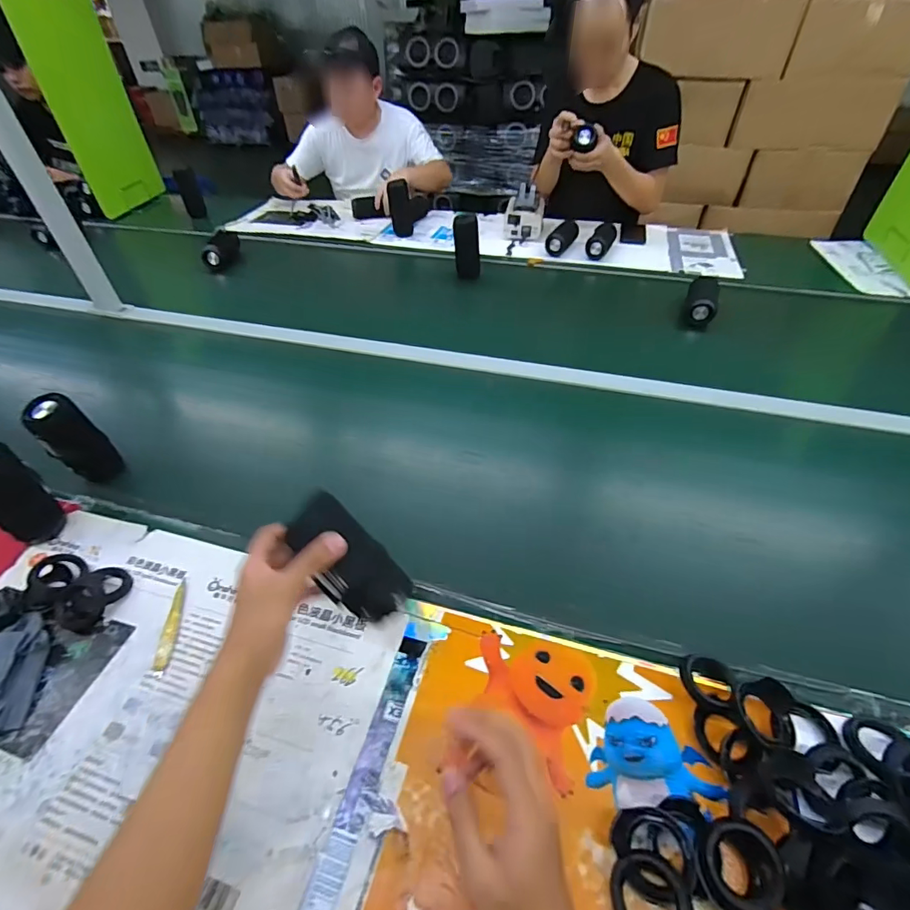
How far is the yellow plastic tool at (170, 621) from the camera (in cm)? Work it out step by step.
Opposite edges: (186, 580), (156, 673)
Physical size across the view ~ 12.0 cm
Size in the image = sqrt((186 - 156)**2 + (673 - 580)**2) = 98 px
Focal length ~ 460 px
Distance = focal length * physical size / size in the image = 460 * 12.0 / 98 = 56.3 cm
